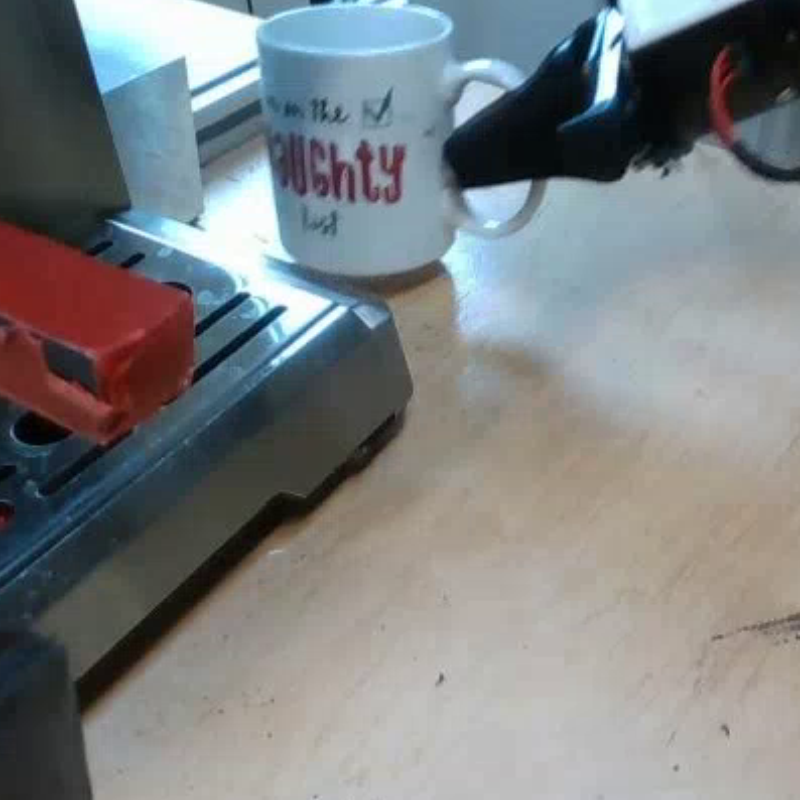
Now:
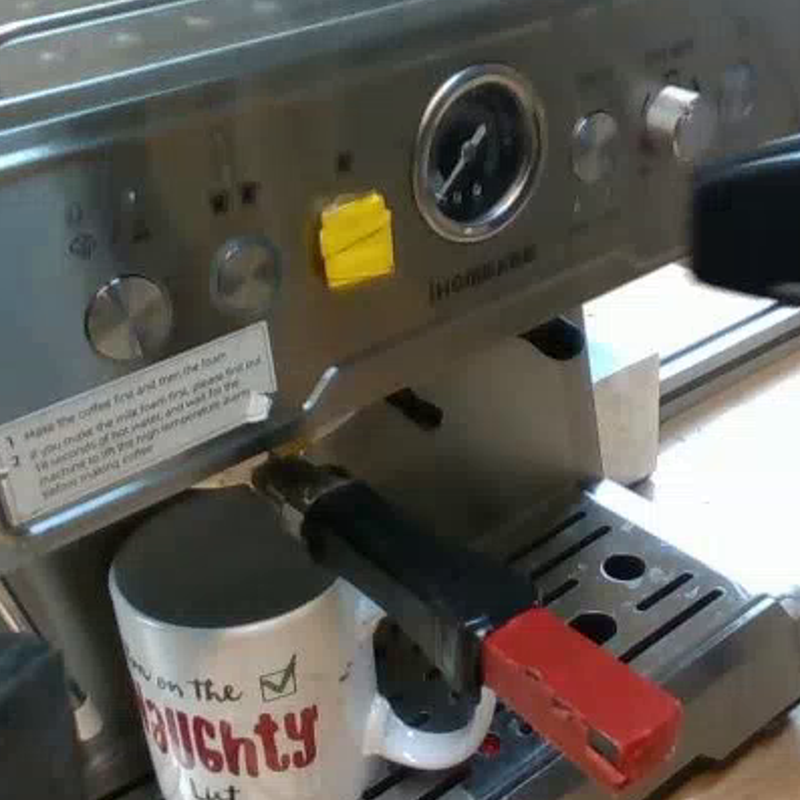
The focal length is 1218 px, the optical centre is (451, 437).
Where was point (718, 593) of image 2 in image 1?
[282, 309]
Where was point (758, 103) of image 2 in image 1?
out of view
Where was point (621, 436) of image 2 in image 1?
[152, 163]
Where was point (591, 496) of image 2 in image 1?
[117, 224]
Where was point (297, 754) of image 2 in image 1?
out of view
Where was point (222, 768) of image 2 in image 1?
out of view
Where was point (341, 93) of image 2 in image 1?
out of view
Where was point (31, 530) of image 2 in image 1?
out of view
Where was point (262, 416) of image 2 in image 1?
out of view
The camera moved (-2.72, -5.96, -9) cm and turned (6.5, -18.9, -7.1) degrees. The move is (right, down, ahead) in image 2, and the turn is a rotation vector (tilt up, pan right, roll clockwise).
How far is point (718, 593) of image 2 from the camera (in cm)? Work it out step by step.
Same point in image 1: (282, 309)
Lens distortion: small
Corrected for the turn = (282, 309) rotated by (-6.5, 18.9, 7.1) degrees = (696, 453)
Shift in y = 453 - 593 = -140 px
Pixels from centre = 453 - 437 = 16 px
Depth = (focal length * move down - pixels from centre * move ahead) / shift = (1218 * (-5.96) - 16 * (-9)) / (-140) = (-7259.28 - (-144)) / (-140) = -7115.28 / (-140) = 50.8 cm
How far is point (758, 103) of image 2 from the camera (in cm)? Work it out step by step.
Same point in image 1: out of view, so can't triangulate
Estimated depth: about 39.0 cm
